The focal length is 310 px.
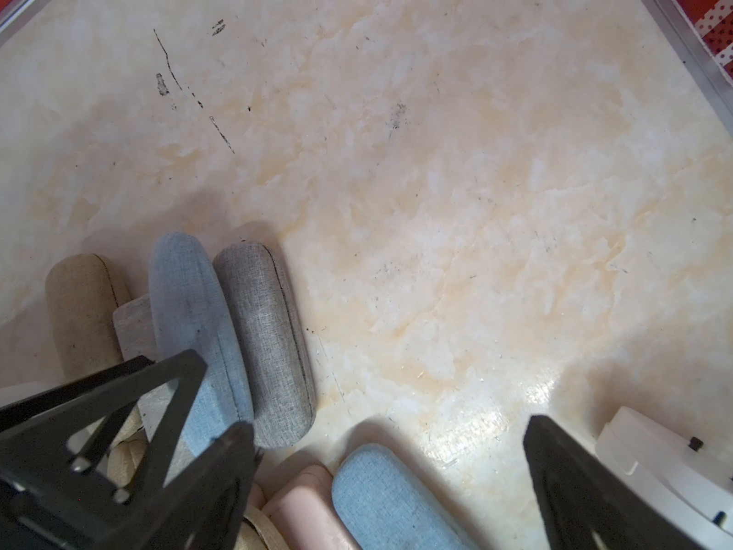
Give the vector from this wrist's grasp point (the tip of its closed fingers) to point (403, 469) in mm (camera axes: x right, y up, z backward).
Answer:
(24, -96, -153)

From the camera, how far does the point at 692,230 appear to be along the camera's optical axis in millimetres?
218

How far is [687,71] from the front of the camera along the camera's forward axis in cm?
22.1

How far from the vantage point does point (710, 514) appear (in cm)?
14.3

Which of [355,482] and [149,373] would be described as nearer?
[149,373]

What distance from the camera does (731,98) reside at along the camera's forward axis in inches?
8.56

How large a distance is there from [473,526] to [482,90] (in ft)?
1.121

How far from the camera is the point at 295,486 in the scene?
0.260 m

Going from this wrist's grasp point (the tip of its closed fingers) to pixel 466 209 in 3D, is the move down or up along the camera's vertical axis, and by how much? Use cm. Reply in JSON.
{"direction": "up", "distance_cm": 10.1}

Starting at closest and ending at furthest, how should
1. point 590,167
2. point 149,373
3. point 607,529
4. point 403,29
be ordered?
point 607,529
point 149,373
point 590,167
point 403,29

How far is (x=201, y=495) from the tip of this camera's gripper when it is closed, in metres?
0.050

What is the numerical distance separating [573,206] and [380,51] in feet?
0.680

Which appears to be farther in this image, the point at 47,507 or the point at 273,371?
the point at 273,371

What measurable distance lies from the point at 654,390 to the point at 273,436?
30.3 cm

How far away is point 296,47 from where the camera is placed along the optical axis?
11.34 inches

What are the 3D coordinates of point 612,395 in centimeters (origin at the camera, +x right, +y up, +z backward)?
(19.4, -8.9, -23.0)

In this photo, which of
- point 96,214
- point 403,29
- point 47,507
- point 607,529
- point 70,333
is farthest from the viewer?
point 96,214

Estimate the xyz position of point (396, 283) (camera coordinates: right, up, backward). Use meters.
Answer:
(0.027, -0.006, -0.268)

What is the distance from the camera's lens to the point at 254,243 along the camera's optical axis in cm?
26.6

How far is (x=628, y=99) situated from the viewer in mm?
229

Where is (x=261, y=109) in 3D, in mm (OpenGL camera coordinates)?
(-97, 145, -295)

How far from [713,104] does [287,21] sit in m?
0.363

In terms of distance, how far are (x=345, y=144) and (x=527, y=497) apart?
12.50 inches

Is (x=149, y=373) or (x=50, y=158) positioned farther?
(x=50, y=158)

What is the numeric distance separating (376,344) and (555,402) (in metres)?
0.152

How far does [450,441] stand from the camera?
0.845 ft

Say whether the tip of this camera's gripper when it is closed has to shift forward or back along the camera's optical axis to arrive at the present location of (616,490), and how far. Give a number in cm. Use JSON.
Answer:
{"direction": "back", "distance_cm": 3.3}
